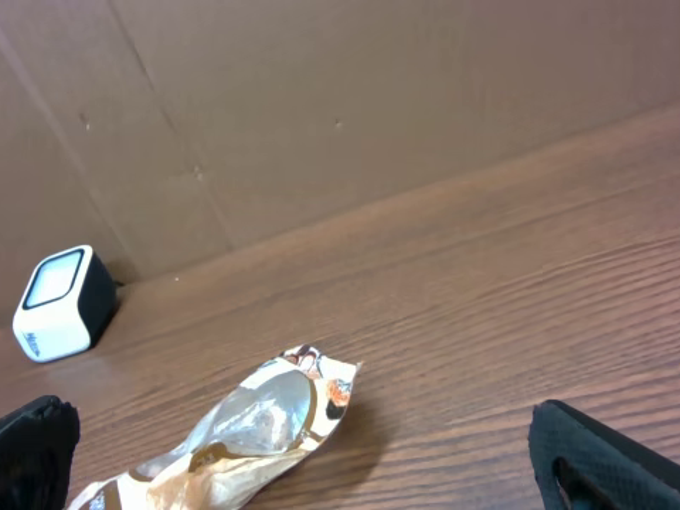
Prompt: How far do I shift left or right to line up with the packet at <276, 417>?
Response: Probably 0.022 metres to the left.

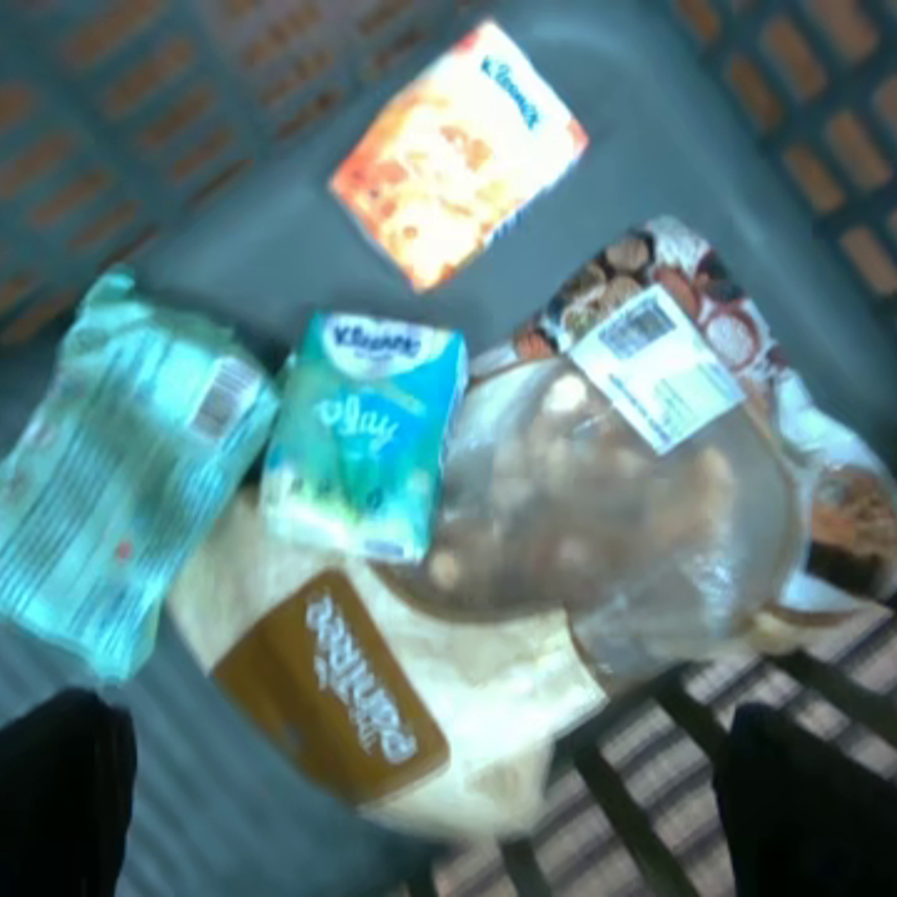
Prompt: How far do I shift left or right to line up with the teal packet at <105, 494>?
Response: Probably 0.101 metres to the left.

